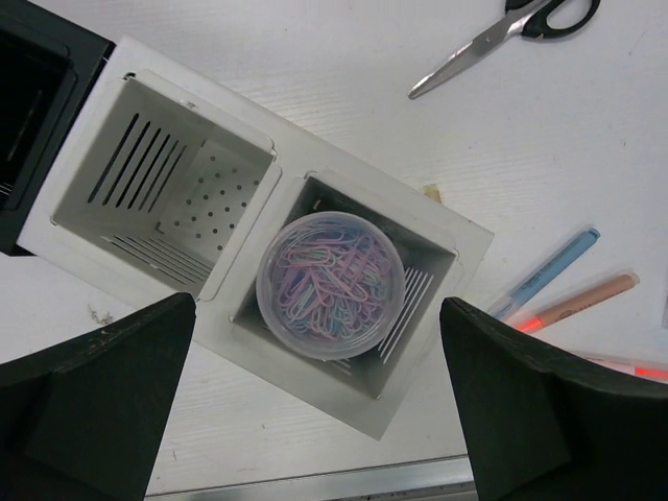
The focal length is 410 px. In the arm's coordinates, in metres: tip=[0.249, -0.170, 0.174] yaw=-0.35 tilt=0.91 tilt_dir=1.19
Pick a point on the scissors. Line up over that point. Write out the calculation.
Scissors: at (525, 20)
Going straight down, the gripper lands at: (314, 297)
Gap right in the picture: about 0.155 m
Gap up in the picture: about 0.197 m
Picture right, in the arm's axes = (cos(yaw), sin(yaw)) = (cos(-0.35), sin(-0.35)) = (0.939, -0.343)
Picture up, in the arm's axes = (-sin(yaw), cos(yaw)) = (0.343, 0.939)
Move = gap right * picture right + gap up * picture up = 0.155 * (0.939, -0.343) + 0.197 * (0.343, 0.939) = (0.213, 0.132) m
Goal = tip + move = (0.249, -0.170) + (0.213, 0.132) = (0.462, -0.038) m
Distance to move = sqrt(0.213^2 + 0.132^2) = 0.251 m
Already lined up (within 0.02 m)? 0.251 >= 0.02, so no
